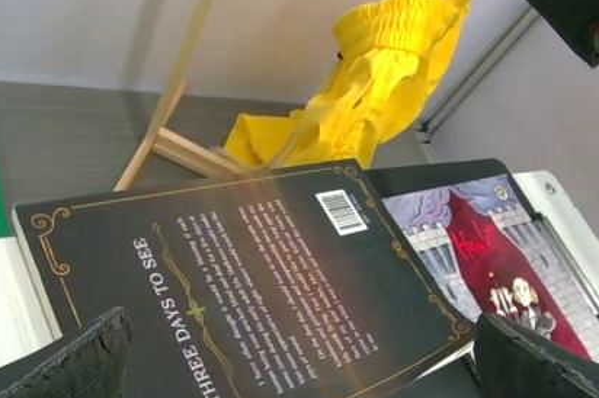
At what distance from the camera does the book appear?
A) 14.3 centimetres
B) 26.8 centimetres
B)
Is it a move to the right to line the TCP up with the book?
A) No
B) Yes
A)
